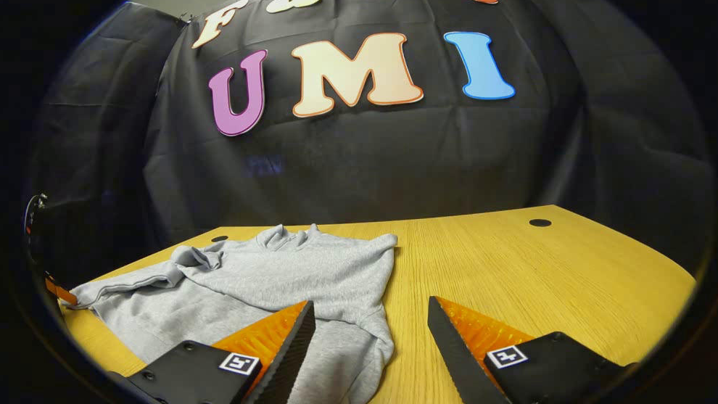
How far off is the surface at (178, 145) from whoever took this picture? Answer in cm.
Its depth is about 70.7 cm.
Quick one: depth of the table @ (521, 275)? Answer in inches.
Somewhere near 10.4 in.
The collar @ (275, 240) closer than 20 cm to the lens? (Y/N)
N
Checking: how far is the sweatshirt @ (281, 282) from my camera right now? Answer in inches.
Close to 11.4 in.
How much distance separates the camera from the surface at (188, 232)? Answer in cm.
78.3 cm.
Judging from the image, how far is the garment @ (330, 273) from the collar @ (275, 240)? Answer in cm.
Around 24.4 cm, point to point.
